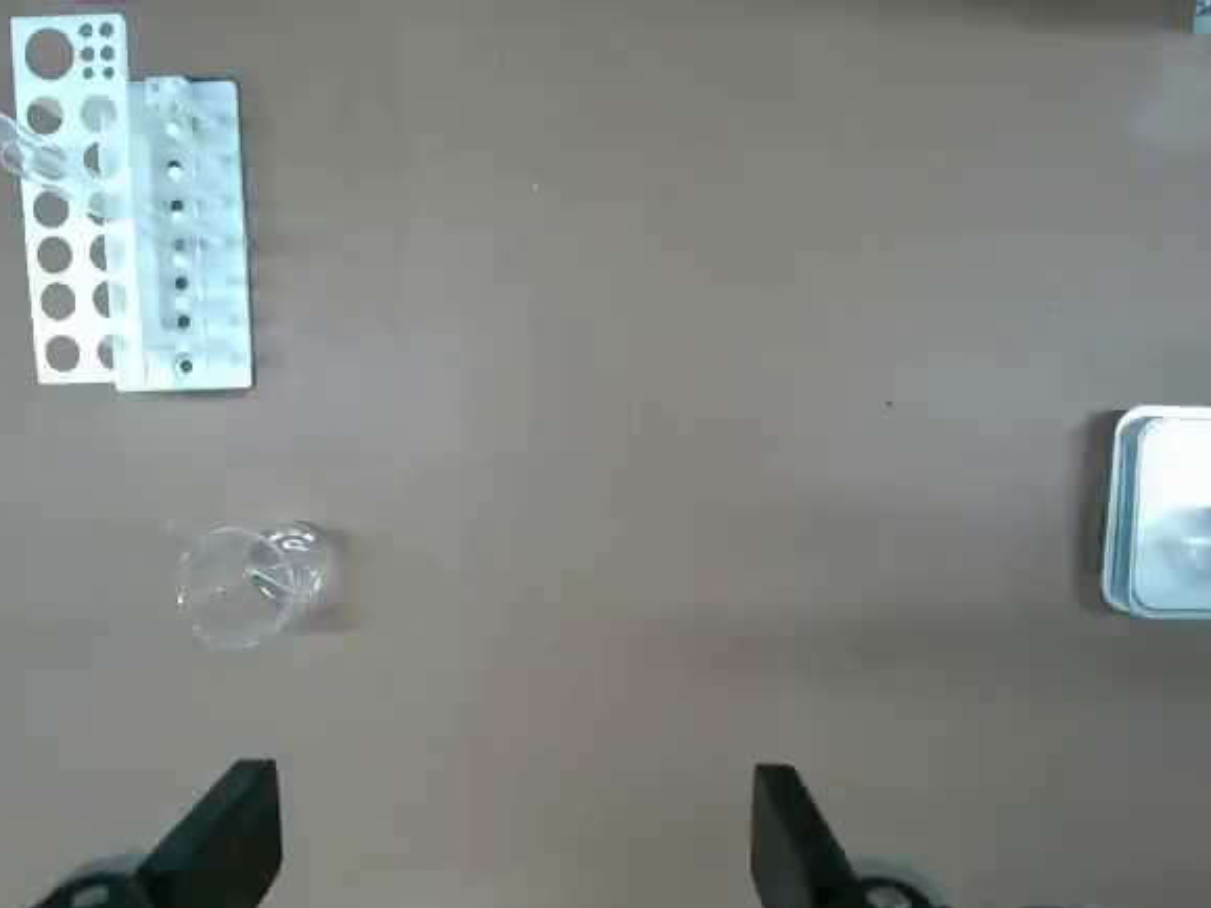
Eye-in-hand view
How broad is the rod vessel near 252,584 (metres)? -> I'd put it at 0.087 m.
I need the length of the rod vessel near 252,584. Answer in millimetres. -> Estimated 123 mm.
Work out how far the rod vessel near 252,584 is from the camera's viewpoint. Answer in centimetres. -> It's 61.9 cm away.
